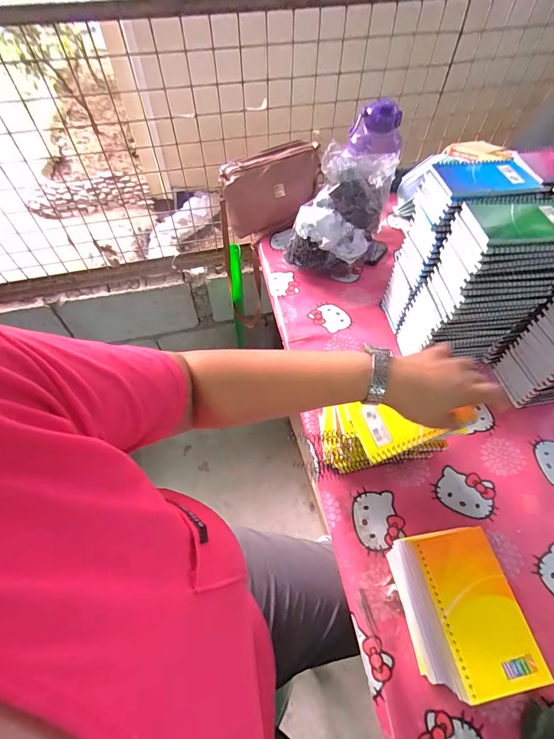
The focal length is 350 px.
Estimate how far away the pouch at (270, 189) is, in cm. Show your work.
Opposite edges: (219, 175), (319, 175)
Physical size ~ 24.4 cm
Size in pixels = 319 - 219 = 100 px
Depth = focal length * physical size / size in pixels = 350 * 24.4 / 100 = 85.4 cm
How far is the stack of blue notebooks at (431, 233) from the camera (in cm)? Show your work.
Opposite edges: (381, 307), (533, 171)
Physical size ~ 36.4 cm
Size in pixels = sqrt((533 - 381)**2 + (307 - 171)**2) = 204 px
Depth = focal length * physical size / size in pixels = 350 * 36.4 / 204 = 62.5 cm
